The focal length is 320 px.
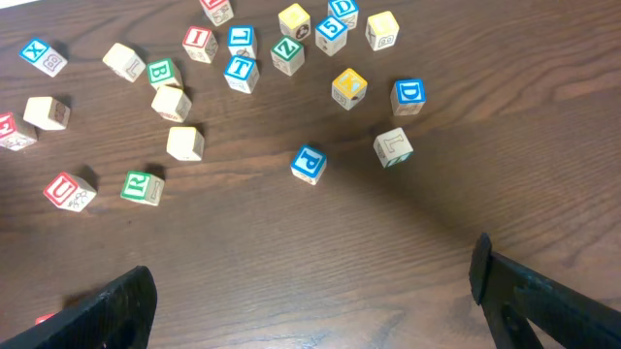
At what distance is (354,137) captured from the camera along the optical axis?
14.83 inches

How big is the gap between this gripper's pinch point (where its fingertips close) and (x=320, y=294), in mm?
251

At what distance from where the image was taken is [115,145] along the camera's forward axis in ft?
1.27

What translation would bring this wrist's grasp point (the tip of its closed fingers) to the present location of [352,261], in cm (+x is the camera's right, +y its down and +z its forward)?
(4.8, 6.0, 24.1)

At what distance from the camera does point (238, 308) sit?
32.7 cm

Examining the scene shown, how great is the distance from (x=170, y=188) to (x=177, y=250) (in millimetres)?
73

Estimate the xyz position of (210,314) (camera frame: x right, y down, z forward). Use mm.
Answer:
(-102, 148, 327)

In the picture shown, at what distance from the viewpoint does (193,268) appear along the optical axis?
0.34m

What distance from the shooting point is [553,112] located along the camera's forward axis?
14.80 inches

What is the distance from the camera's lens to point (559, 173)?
0.35 metres

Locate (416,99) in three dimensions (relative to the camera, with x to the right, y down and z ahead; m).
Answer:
(0.123, -0.083, 0.354)

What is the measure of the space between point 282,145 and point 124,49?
0.23 m

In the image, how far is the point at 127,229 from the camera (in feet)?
1.17

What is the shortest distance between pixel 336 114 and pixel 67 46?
1.272 ft

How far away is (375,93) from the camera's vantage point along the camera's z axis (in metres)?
0.39

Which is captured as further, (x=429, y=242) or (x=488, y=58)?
(x=488, y=58)

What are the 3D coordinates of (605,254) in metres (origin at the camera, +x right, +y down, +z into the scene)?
(0.312, 0.085, 0.327)

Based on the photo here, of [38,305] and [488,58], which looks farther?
[488,58]

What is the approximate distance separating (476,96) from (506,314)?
36.7 cm

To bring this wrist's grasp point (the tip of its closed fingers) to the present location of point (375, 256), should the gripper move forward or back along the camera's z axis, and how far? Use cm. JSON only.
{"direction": "forward", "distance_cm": 24.2}

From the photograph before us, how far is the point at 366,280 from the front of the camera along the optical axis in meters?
0.33

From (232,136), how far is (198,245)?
0.13 metres

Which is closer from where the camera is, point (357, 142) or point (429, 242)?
point (429, 242)

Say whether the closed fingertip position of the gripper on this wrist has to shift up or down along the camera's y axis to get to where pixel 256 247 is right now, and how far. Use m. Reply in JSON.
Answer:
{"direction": "down", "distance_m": 0.047}

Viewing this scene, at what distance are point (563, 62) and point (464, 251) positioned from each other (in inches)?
11.07
